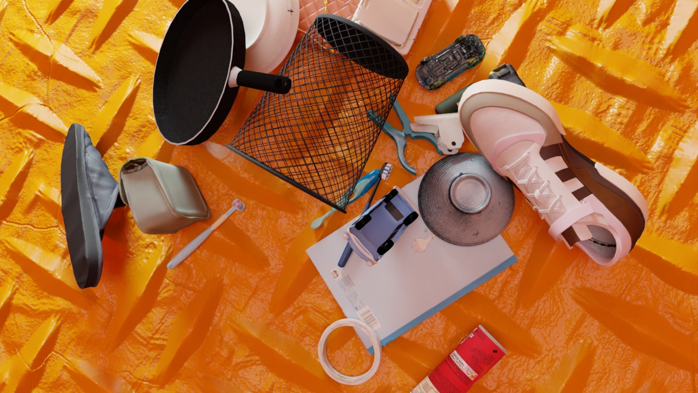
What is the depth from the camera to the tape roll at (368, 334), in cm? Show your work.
Opposite edges: (349, 318), (349, 385)
Real span across the line of sight: about 9.6 cm
Apparent span = 385 - 318 = 67 px
Focal length: about 500 px
Distance = focal length * real span / apparent span = 500 * 9.6 / 67 = 71.6 cm
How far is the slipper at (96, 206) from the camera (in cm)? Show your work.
Opposite edges: (80, 124), (92, 287)
Real span across the line of sight: about 25.4 cm
Apparent span = sqrt((92 - 80)^2 + (287 - 124)^2) = 163 px
Distance = focal length * real span / apparent span = 500 * 25.4 / 163 = 77.9 cm
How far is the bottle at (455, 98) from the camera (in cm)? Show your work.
Opposite edges: (434, 108), (471, 84)
Real span across the line of sight: about 6.3 cm
Apparent span = sqrt((471 - 434)^2 + (108 - 84)^2) = 44 px
Distance = focal length * real span / apparent span = 500 * 6.3 / 44 = 71.6 cm
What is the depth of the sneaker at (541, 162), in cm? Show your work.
Opposite edges: (467, 89), (632, 249)
Real span across the line of sight: about 29.2 cm
Apparent span = sqrt((632 - 467)^2 + (249 - 89)^2) = 230 px
Distance = focal length * real span / apparent span = 500 * 29.2 / 230 = 63.5 cm
